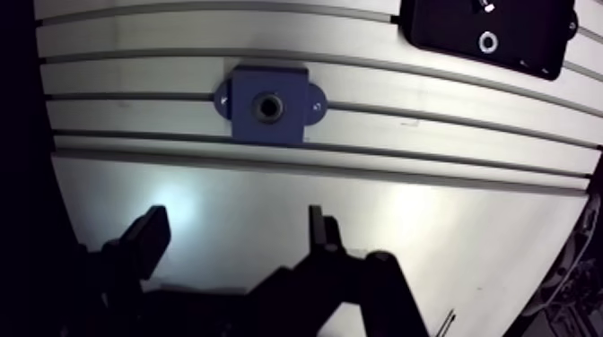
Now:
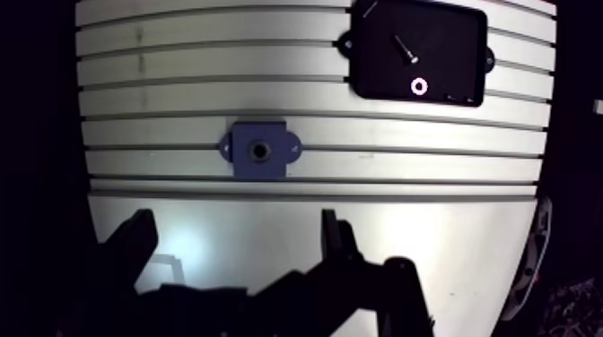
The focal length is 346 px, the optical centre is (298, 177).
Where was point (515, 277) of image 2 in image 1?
[546, 276]
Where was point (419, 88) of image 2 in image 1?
[488, 45]
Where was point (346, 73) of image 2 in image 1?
[396, 12]
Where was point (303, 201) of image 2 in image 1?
[321, 174]
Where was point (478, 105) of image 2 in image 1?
[554, 78]
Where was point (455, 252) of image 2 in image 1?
[492, 245]
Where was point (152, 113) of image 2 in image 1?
[127, 51]
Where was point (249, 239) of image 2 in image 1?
[249, 216]
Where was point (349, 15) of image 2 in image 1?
out of view
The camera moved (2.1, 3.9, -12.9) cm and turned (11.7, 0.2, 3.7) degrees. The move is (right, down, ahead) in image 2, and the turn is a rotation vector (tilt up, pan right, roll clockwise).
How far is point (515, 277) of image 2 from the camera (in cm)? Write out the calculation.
Same point in image 1: (546, 276)
Lens distortion: too large to triangulate
Depth by eye ~ 57.0 cm
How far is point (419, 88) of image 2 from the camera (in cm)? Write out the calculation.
Same point in image 1: (488, 45)
Lens distortion: too large to triangulate
Depth by eye ~ 46.2 cm
